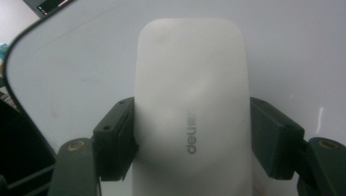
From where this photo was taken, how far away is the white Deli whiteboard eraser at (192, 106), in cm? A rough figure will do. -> 9
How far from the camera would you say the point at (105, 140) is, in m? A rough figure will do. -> 0.07
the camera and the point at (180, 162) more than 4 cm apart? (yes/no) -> Yes
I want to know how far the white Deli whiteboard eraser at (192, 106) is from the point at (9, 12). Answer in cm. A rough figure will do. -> 462
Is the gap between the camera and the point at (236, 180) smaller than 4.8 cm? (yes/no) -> No
